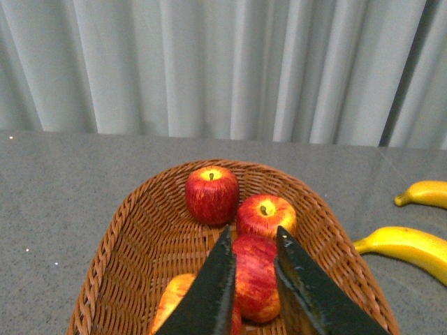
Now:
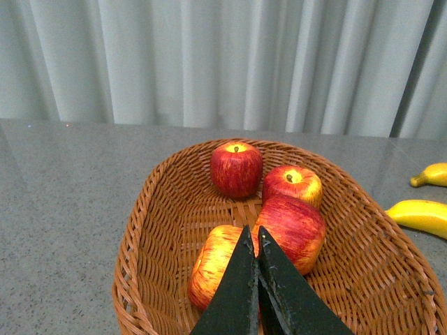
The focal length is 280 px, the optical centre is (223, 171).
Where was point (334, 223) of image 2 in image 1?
hidden
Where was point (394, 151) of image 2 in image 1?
[383, 163]
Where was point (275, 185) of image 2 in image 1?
[247, 219]
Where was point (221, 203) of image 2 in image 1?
[196, 230]
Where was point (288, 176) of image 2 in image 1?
[262, 208]
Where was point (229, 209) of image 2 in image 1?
[204, 237]
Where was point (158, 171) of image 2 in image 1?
[129, 201]
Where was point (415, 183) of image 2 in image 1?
[399, 202]
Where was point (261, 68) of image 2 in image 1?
[246, 77]
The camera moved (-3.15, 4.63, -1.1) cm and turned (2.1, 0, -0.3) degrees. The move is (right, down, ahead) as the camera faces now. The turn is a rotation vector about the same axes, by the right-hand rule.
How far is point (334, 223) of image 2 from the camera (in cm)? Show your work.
Same point in image 1: hidden, so can't triangulate
Depth by eye ≈ 31.1 cm
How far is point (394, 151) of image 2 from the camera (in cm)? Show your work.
Same point in image 1: (383, 163)
Lens distortion: small
With the camera's turn undone = (383, 163) rotated by (-2.1, 0, 0.3) degrees = (383, 174)
Disparity in y = 174 - 151 = 23 px
Pixels from centre = 174 - 171 = 3 px
Depth = (focal length * move down - pixels from centre * move ahead) / disparity = (280 * 4.63 - 3 * (-1.1)) / 23 = (1296.4 - (-3.3)) / 23 = 1299.7 / 23 = 56.5 cm
